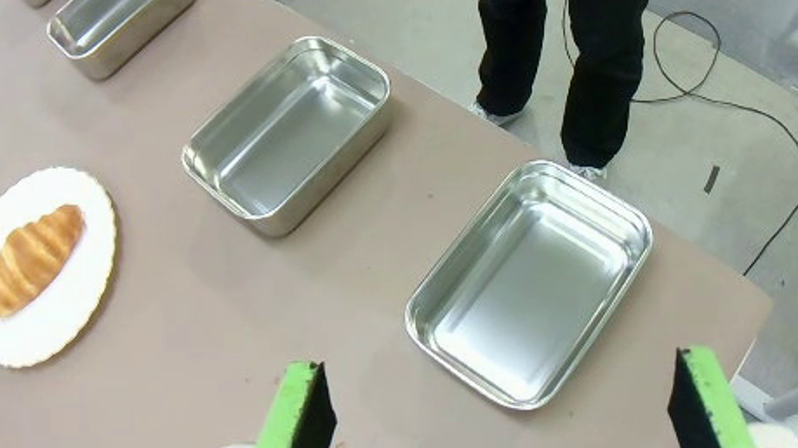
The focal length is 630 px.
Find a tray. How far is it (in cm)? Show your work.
Location: (520, 297)
Edge pixels: (463, 233), (600, 331)
Span in pixels = √((600 - 463)² + (331 - 233)²) = 168 px
Real span ≈ 13.1 cm
Depth = focal length × real span / span in pixels = 630 × 13.1 / 168 = 49.1 cm
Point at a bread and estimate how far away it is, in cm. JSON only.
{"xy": [37, 250], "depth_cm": 51.9}
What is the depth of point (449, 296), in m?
0.503
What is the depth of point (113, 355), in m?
0.498
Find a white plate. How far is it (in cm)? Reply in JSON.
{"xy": [33, 334], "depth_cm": 49.4}
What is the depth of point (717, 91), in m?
1.714
